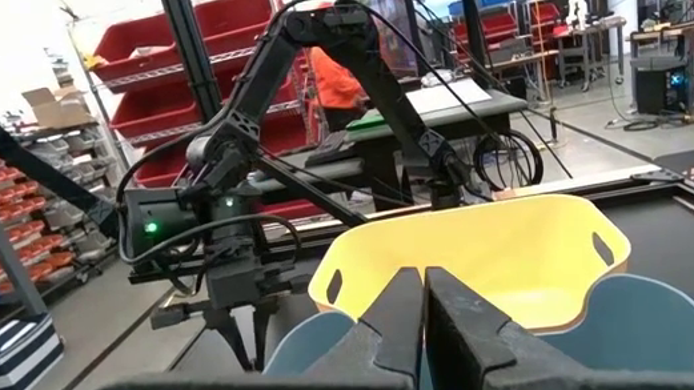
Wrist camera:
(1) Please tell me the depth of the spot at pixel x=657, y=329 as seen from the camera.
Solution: That's 290 mm.
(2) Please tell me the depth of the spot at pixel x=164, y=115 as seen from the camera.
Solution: That's 3068 mm.
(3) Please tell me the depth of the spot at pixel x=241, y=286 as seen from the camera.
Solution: That's 447 mm.
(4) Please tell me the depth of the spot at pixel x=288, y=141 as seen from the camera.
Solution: That's 3071 mm.
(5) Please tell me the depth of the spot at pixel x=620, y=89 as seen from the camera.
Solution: That's 4622 mm.
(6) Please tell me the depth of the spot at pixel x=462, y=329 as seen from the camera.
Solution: That's 69 mm.
